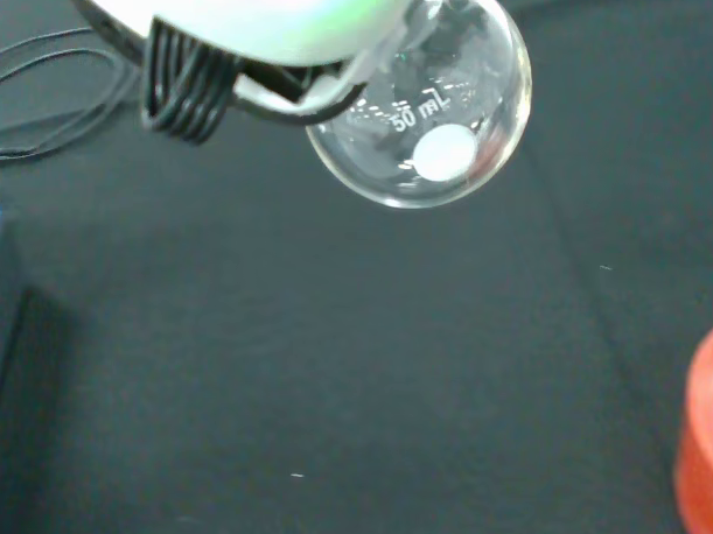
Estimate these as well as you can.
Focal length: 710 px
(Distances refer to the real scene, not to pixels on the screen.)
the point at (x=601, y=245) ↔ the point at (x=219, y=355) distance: 18.9 cm.
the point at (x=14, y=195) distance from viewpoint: 45.5 cm.
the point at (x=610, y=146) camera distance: 38.4 cm.
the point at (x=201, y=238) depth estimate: 39.7 cm.
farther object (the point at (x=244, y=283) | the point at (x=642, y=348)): The point at (x=244, y=283).
